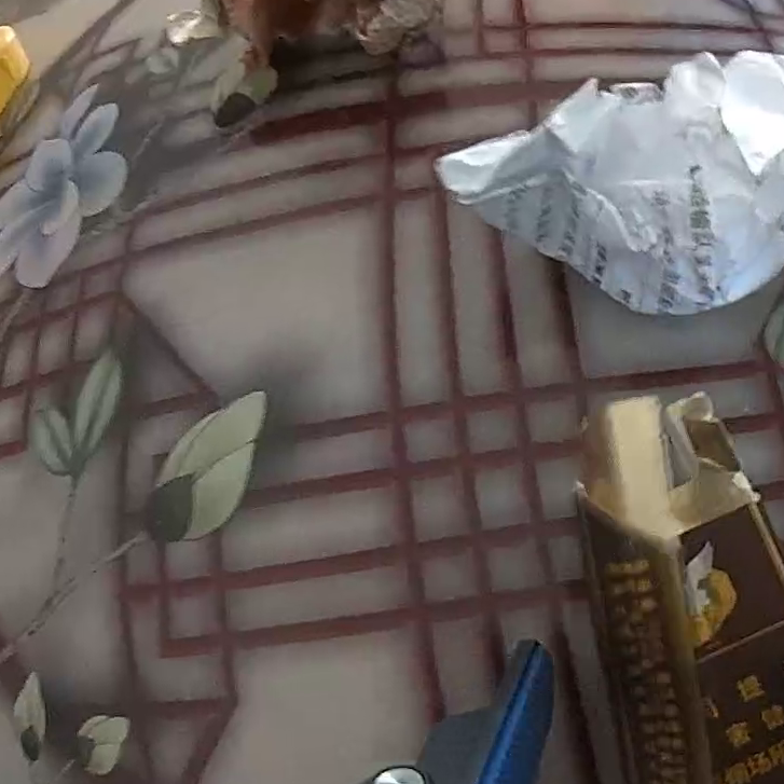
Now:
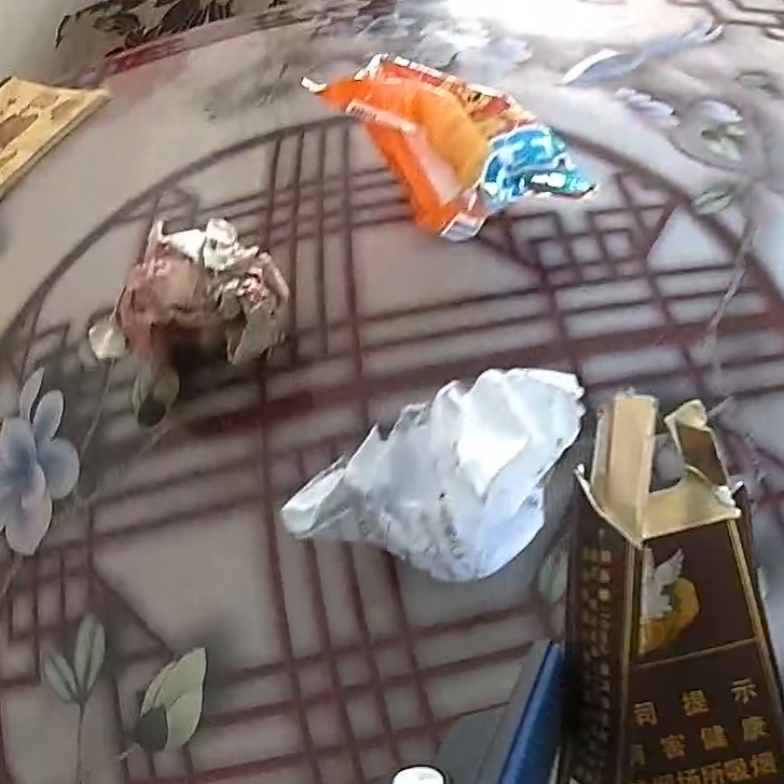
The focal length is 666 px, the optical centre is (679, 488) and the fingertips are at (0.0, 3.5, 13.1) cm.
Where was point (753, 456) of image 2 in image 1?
out of view
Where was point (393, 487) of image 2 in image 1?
[605, 162]
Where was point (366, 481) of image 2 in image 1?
[577, 137]
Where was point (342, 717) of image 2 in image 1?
[466, 496]
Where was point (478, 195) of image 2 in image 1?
out of view
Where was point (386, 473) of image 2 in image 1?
[603, 138]
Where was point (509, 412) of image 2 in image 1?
out of view
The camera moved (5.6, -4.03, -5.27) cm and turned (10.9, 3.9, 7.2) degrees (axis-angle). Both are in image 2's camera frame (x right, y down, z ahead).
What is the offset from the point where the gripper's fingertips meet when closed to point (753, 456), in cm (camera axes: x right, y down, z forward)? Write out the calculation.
In image 1: out of view, so can't triangulate
Estimated depth ≈ 26.9 cm
Right of the camera = (x − centre x) × depth ÷ focal length = (753 − 679) × 26.9 ÷ 666 = 3.0 cm
Down from the camera = (y − centre y) × depth ÷ focal length = (456 − 488) × 26.9 ÷ 666 = -1.3 cm
From the fingertips = (right, down, depth) − fingertips = (3.0, -1.3, 26.9) − (0.0, 3.5, 13.1) = (3.0, -4.8, 13.8) cm
Is that point where the fingertips would close? no
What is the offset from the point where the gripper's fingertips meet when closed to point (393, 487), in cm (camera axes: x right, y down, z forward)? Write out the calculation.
In image 1: (605, 162)
Lens distortion: too large to triangulate
Estimated depth ≈ 18.3 cm
Right of the camera ≈ -8.4 cm
Down from the camera ≈ 0.0 cm
From the fingertips = (right, down, depth) − fingertips = (-8.4, 0.0, 18.3) − (0.0, 3.5, 13.1) = (-8.4, -3.5, 5.2) cm
Is that point where the fingertips would close? no
